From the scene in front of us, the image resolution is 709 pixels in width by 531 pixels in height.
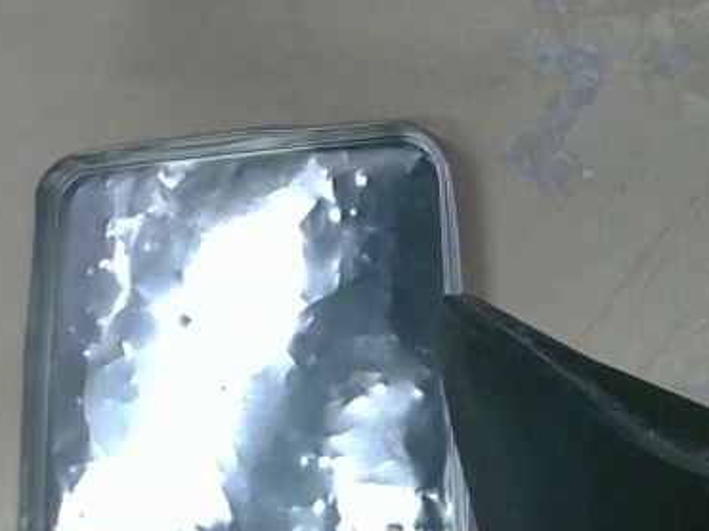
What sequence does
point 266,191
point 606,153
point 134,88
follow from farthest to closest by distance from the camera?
point 134,88 → point 266,191 → point 606,153

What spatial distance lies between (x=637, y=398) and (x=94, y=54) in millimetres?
335

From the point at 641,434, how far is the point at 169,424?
0.279 meters

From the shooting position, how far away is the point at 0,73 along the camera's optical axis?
1.271ft

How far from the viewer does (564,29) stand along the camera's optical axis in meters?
0.332

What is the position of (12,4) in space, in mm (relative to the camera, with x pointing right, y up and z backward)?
(-172, 132, -390)

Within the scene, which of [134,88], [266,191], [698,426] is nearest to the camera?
[698,426]

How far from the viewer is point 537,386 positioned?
112 mm

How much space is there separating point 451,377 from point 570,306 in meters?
0.184

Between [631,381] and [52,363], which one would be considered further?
[52,363]

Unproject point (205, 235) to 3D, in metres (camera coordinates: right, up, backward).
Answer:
(-0.064, 0.013, -0.349)

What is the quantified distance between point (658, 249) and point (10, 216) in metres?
0.277

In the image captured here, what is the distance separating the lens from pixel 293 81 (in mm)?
354

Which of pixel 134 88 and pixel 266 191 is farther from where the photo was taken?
pixel 134 88

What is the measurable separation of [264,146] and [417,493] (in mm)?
150

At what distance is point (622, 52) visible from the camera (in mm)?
327

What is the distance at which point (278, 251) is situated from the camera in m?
0.341

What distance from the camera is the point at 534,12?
0.335 meters

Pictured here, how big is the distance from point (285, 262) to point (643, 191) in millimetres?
134

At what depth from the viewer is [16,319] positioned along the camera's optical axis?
1.215 ft

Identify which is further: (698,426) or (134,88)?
(134,88)

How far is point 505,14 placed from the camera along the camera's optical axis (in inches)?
13.29

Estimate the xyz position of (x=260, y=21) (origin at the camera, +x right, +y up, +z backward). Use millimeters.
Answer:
(-42, 107, -360)
